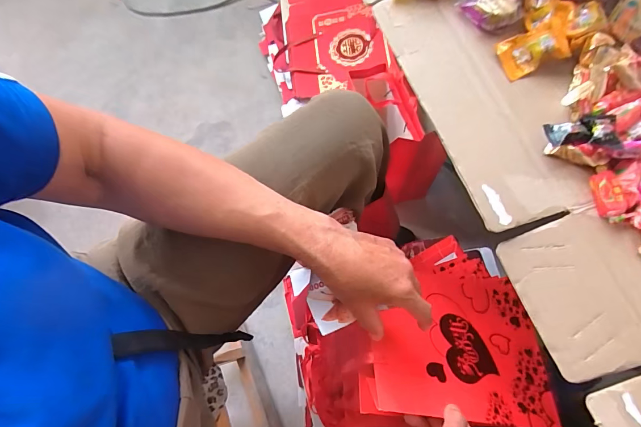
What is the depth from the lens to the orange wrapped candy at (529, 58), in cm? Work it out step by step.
Edges: (500, 66), (566, 37)
Real size across the line of sight: about 7.6 cm
Size in pixels = sqrt((566 - 500)^2 + (66 - 37)^2) = 72 px
Focal length: about 340 px
Distance from the camera = focal length * real size / size in pixels = 340 * 7.6 / 72 = 35.9 cm
